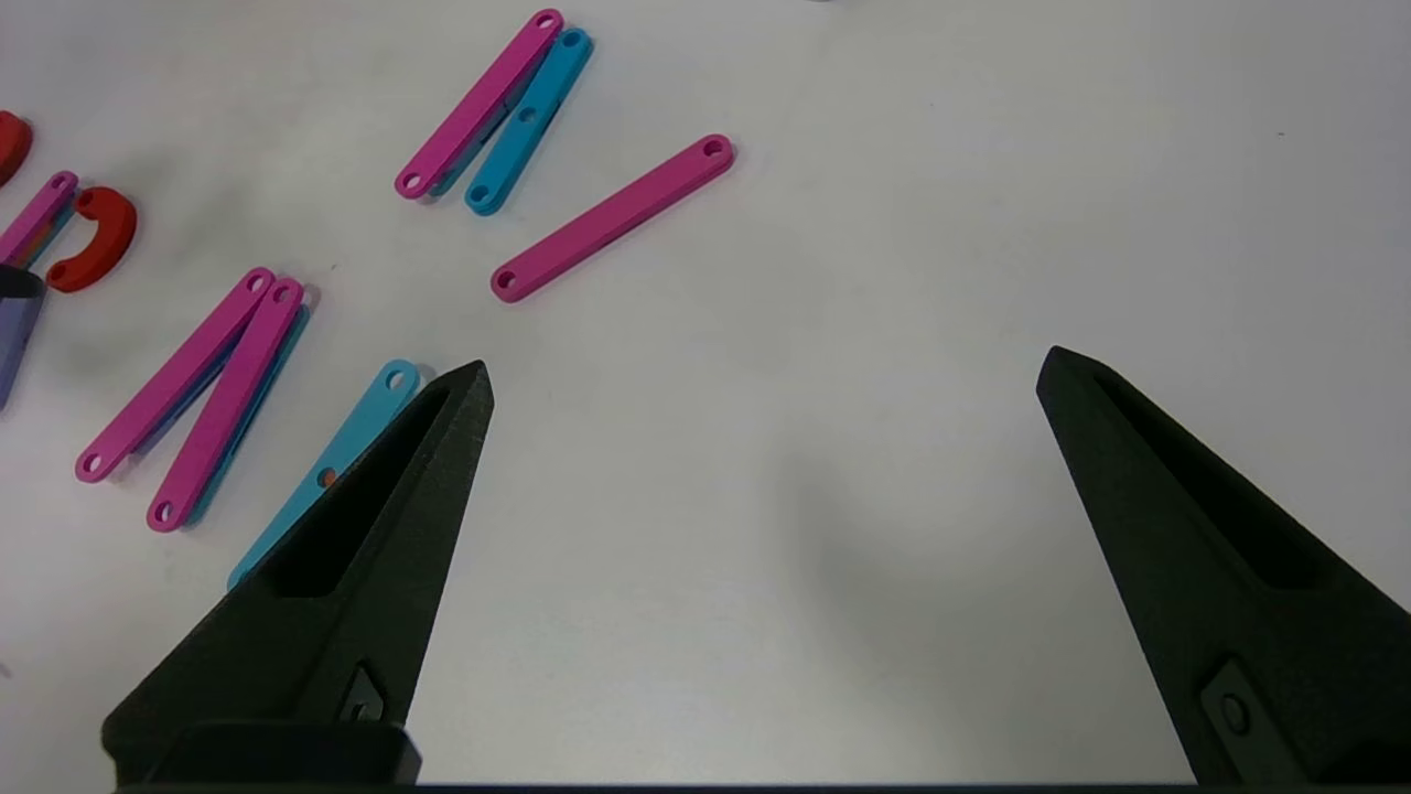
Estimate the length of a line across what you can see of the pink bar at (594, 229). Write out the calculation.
Physical span ~ 12.7 cm
Edges: (494, 293), (731, 143)
Span in the image = sqrt((731 - 494)**2 + (293 - 143)**2) = 280 px
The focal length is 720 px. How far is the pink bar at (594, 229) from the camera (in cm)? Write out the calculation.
Depth = focal length * physical span / span in the image = 720 * 12.7 / 280 = 32.7 cm
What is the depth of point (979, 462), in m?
0.258
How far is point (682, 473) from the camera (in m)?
0.281
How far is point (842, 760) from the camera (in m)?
0.231
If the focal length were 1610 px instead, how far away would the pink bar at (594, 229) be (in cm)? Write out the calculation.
Depth = focal length * physical span / span in the image = 1610 * 12.7 / 280 = 73.0 cm
